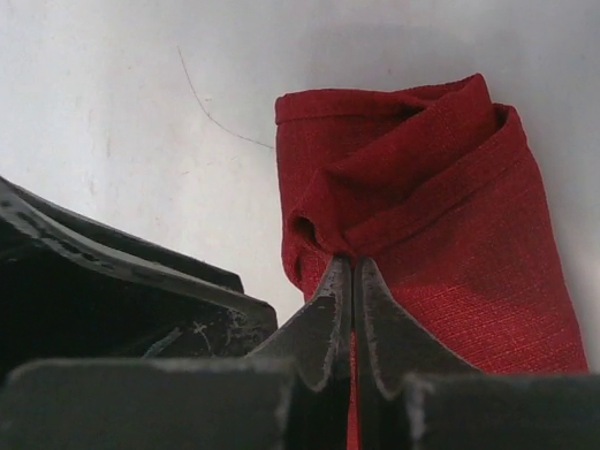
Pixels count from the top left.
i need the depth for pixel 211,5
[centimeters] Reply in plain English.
The range from the camera to pixel 211,5 is 21.4 centimeters.

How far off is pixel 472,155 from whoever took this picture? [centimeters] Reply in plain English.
Pixel 472,155 is at a depth of 13.8 centimeters.

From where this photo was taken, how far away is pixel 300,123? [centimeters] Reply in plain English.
From where the picture was taken, pixel 300,123 is about 16.9 centimeters away.

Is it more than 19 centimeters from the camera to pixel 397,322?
No.

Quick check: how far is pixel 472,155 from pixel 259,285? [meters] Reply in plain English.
Measured point to point, pixel 472,155 and pixel 259,285 are 0.126 meters apart.

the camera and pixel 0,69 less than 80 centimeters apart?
Yes.

